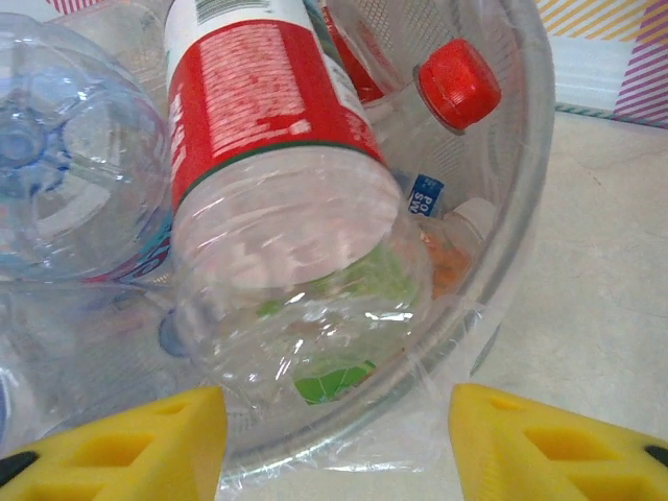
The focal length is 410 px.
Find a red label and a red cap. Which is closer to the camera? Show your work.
Red label: at (254, 91), depth ≈ 10.9 cm
Red cap: at (457, 82), depth ≈ 14.4 cm
Compare the depths: 10.9 < 14.4
Closer to the camera: red label
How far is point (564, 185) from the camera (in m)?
0.381
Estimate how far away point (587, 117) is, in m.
0.396
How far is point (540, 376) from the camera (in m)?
0.337
